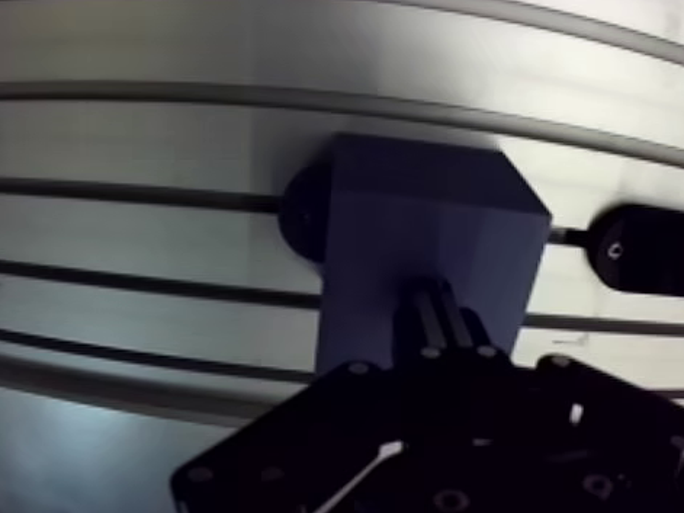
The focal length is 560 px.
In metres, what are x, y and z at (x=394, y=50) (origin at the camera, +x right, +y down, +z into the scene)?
(0.022, -0.085, 0.218)

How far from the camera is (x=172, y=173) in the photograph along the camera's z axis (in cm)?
24.4

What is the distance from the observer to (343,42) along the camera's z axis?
217 millimetres

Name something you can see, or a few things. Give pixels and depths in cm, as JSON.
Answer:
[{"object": "blue block", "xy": [426, 221], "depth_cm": 17.9}, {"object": "black oblong holder", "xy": [670, 253], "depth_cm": 24.4}]

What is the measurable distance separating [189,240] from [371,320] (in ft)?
0.36

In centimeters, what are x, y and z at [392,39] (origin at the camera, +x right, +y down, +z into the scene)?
(2.1, -8.9, 21.6)

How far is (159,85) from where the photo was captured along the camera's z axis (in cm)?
23.0

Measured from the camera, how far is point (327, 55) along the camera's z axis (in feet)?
0.72

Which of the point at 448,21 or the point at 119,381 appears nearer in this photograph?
the point at 448,21

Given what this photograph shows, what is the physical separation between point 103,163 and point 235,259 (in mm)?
79

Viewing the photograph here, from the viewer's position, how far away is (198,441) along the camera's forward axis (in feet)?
1.01

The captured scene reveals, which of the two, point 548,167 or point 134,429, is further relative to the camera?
point 134,429

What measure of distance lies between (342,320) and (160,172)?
0.11 m

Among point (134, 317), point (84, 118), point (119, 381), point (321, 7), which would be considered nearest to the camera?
point (321, 7)

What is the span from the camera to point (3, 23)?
0.21 meters

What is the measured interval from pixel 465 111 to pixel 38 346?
0.894 ft

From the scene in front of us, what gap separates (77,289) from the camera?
0.905 ft

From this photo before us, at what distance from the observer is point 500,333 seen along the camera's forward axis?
198 mm
